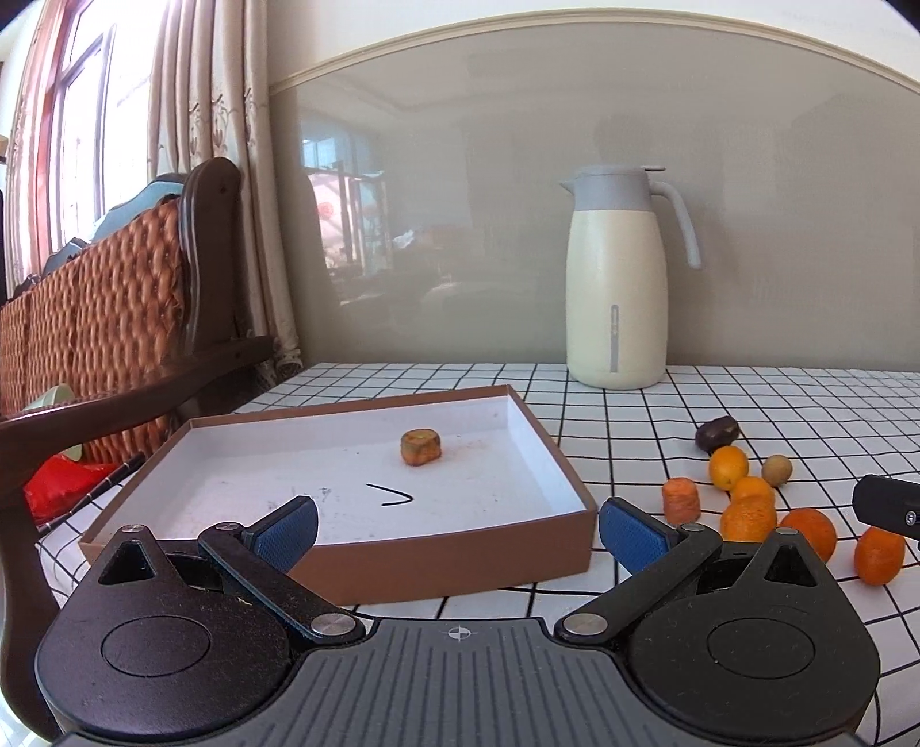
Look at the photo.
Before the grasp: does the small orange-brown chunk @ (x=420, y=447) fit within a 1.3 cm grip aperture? No
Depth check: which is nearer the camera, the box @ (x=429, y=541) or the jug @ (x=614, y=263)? The box
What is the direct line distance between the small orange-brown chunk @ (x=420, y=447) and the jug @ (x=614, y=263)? 29.4 cm
